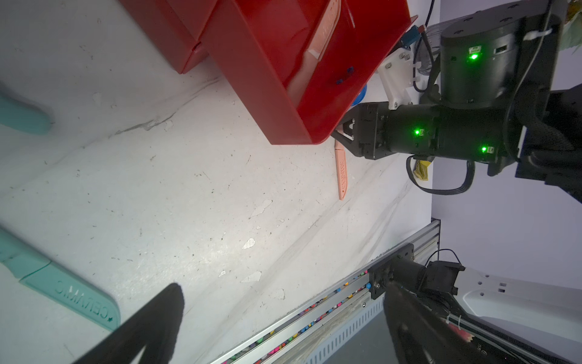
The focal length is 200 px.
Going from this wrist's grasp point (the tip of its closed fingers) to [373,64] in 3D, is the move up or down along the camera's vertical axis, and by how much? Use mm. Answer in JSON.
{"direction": "up", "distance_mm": 142}

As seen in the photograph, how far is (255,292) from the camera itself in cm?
28.5

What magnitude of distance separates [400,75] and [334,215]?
0.225 metres

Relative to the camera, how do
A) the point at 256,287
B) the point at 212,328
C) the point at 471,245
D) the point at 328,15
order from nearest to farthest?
the point at 328,15, the point at 212,328, the point at 256,287, the point at 471,245

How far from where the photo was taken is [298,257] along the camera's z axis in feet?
1.069

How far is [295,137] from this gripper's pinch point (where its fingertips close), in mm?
98

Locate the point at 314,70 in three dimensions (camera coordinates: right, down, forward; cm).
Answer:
(2.8, -10.2, 20.4)

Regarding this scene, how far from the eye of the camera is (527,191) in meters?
0.520

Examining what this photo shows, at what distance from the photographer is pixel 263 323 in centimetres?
29.6

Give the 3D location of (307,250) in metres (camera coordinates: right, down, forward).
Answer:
(0.034, 0.110, 0.336)

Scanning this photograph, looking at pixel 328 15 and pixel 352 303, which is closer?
pixel 328 15

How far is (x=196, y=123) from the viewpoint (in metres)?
0.224

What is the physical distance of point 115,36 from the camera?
18.0 cm

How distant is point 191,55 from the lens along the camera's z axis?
0.167 metres

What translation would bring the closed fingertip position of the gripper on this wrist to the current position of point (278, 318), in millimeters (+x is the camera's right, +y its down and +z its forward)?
(-13, 148, 217)

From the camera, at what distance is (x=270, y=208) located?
0.942 feet

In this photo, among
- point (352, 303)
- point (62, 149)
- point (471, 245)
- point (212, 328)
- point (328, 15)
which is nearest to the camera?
point (62, 149)

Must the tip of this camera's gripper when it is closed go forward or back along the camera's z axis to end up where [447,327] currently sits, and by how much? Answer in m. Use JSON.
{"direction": "back", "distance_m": 0.027}

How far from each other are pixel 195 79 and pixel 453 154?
0.292 m

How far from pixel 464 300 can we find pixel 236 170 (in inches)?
17.43

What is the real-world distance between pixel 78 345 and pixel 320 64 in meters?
0.335

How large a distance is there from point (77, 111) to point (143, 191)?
7.9 centimetres

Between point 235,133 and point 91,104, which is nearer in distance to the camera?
point 91,104

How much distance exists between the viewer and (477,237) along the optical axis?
612mm

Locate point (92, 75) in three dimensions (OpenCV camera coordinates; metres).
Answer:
(-0.165, -0.083, 0.174)

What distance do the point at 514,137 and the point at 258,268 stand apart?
31.2 centimetres

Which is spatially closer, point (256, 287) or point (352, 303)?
point (256, 287)
